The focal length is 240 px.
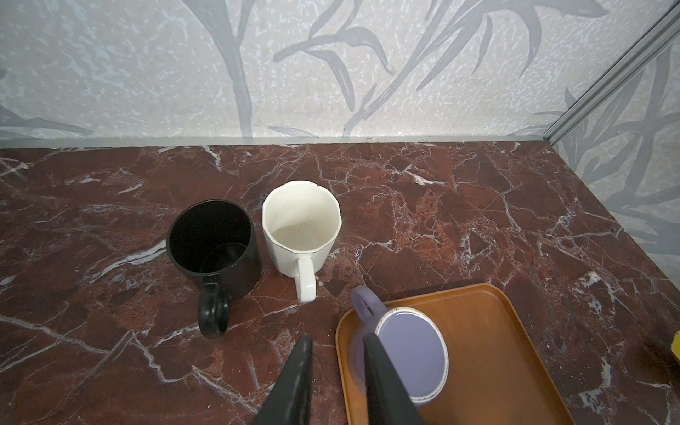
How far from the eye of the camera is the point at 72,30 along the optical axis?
299 mm

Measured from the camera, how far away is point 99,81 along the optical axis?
34.9cm

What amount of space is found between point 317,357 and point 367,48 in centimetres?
44.0

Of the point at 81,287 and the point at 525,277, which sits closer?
the point at 81,287

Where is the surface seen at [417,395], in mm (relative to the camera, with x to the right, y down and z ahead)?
(68, 148, 206)

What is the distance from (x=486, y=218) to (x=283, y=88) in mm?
435

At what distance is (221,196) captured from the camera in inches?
14.81

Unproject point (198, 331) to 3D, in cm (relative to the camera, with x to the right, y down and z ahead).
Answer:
(-16.4, 13.0, 27.8)

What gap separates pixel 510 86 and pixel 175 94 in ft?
2.190

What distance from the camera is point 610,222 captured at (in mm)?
511

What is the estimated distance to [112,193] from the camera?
34.6cm

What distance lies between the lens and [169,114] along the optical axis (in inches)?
16.10

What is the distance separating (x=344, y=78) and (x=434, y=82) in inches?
7.41

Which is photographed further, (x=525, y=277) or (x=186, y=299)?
(x=525, y=277)

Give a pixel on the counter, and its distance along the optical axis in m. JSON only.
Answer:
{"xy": [477, 205], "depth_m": 0.466}

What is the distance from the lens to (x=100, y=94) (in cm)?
36.1

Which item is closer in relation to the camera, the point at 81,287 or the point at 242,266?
the point at 242,266

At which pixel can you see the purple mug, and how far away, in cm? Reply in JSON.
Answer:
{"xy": [408, 353], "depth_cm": 22.3}

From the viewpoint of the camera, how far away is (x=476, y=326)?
0.337m
